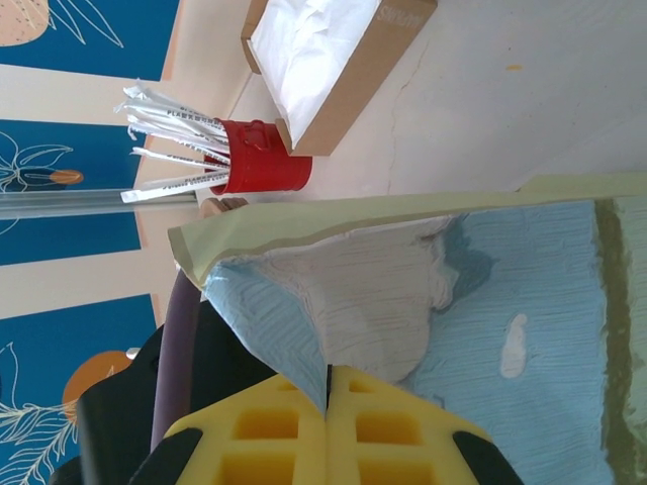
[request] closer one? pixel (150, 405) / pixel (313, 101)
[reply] Pixel (150, 405).
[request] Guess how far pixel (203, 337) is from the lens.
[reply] 12.1 centimeters.
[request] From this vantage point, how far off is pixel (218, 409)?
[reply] 7.0 centimeters.
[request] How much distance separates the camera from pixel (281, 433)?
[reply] 7.2 centimeters.
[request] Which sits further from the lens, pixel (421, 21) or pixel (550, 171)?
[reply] Pixel (421, 21).
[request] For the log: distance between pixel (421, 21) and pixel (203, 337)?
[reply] 34.5 centimeters.
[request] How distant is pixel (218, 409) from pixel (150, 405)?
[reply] 4.5 centimeters.
